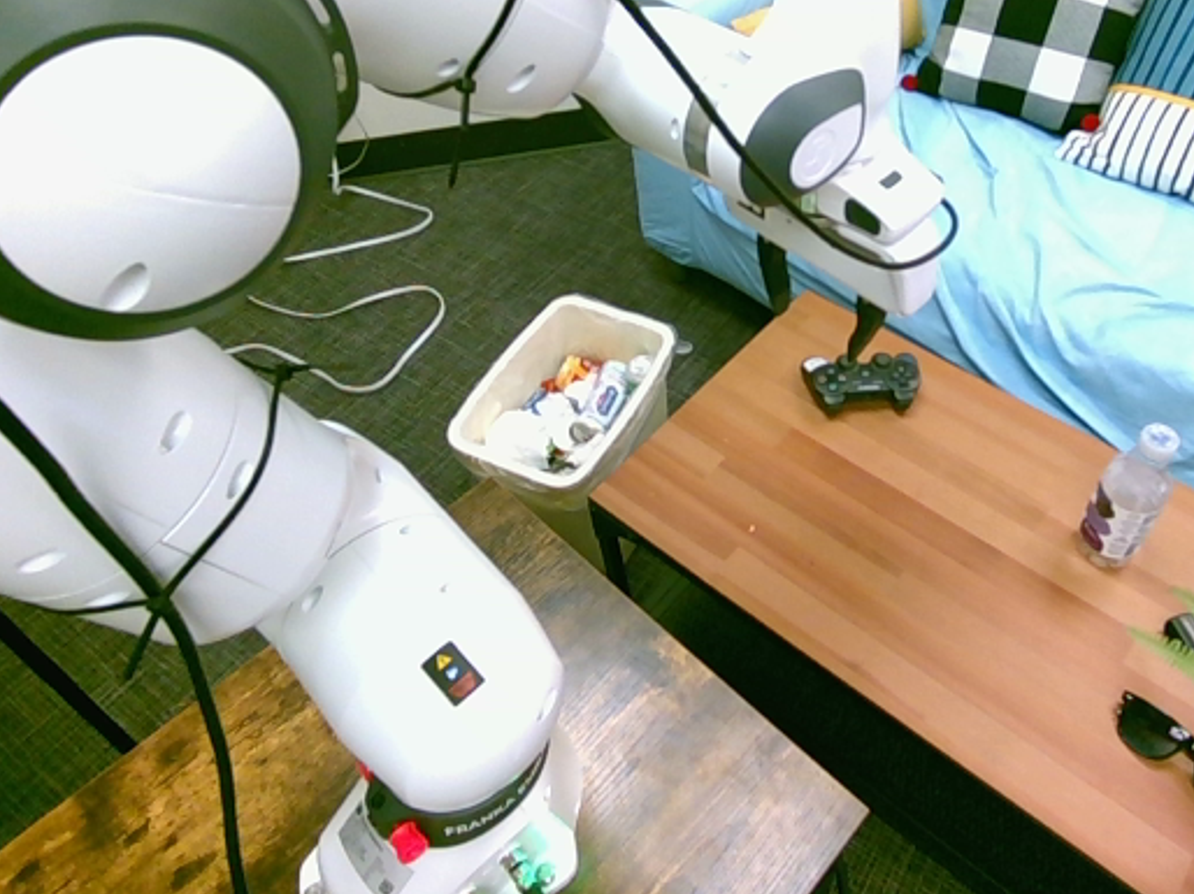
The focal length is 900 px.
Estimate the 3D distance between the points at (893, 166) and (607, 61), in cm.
33.2
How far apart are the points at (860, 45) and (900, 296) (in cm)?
19.8
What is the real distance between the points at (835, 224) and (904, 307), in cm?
8.5
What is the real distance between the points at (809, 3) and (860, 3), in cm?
3.2
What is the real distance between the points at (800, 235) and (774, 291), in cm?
9.6
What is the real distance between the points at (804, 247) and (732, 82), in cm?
22.2
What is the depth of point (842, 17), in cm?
55.7
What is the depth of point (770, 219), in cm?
75.8
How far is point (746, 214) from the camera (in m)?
0.78
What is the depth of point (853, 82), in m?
0.56
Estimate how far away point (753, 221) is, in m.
0.78
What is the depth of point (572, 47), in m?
0.36
